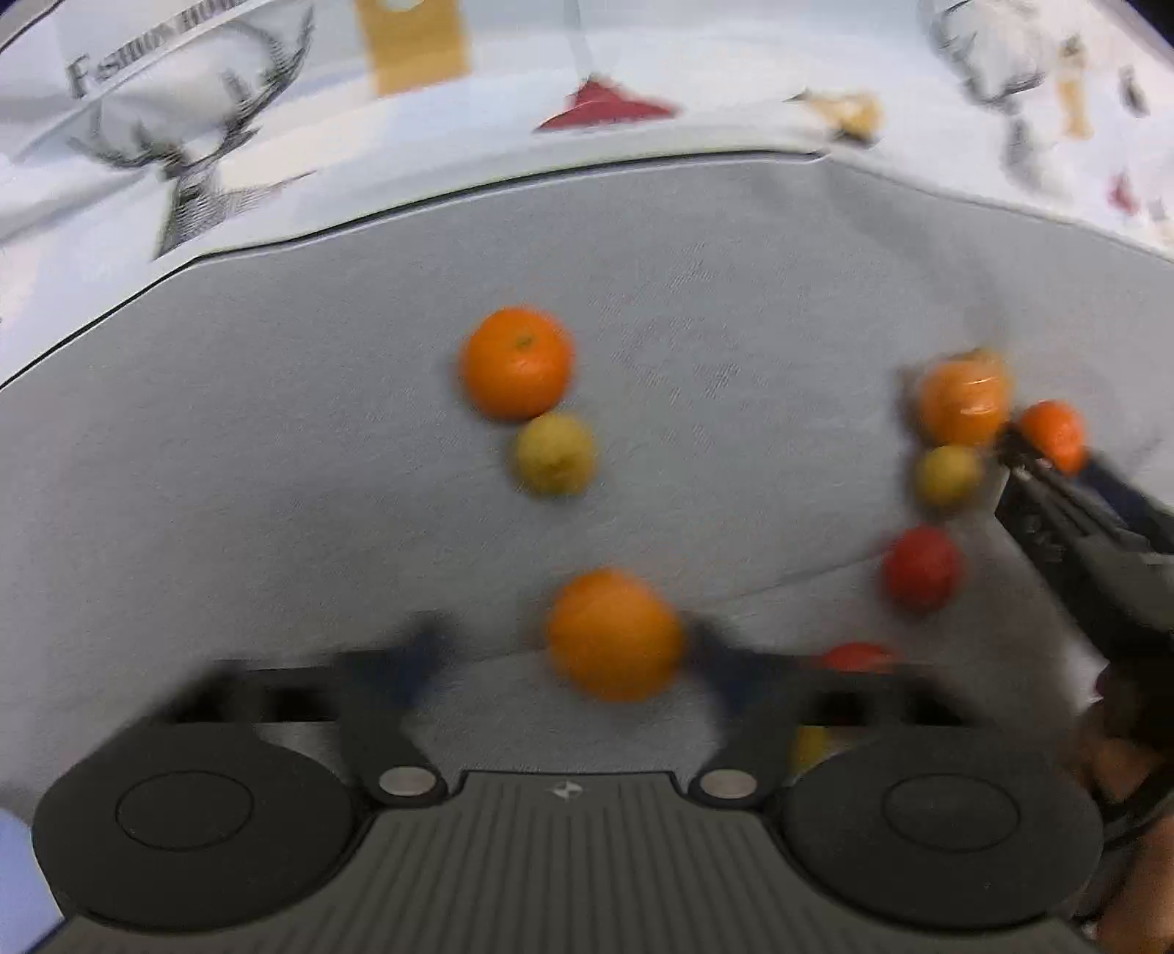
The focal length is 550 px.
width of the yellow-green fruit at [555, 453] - 2.6 centimeters
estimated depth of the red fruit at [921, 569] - 15.3 centimeters
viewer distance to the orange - 13.1 centimeters
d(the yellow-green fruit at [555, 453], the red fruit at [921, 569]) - 12.7 centimeters
